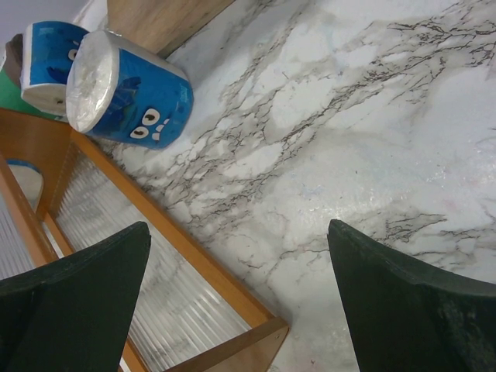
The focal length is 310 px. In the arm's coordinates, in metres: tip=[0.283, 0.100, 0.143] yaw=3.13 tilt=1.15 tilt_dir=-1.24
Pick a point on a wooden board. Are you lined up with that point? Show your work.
Wooden board: at (159, 25)
Spot straight below the gripper: (338, 230)
Error right in the image: about -0.221 m
Error up in the image: about 0.279 m
Image right, in the arm's axes = (cos(yaw), sin(yaw)) = (cos(3.13), sin(3.13)) = (-1.000, 0.012)
Image up, in the arm's axes = (-sin(yaw), cos(yaw)) = (-0.012, -1.000)
Move = error right * image right + error up * image up = -0.221 * (-1.000, 0.012) + 0.279 * (-0.012, -1.000) = (0.218, -0.282) m
New position = tip + move = (0.283, 0.100) + (0.218, -0.282) = (0.501, -0.182) m
Distance to move = sqrt(0.218^2 + (-0.282)^2) = 0.356 m
Lined up (within 0.02 m)? 0.356 >= 0.02, so no
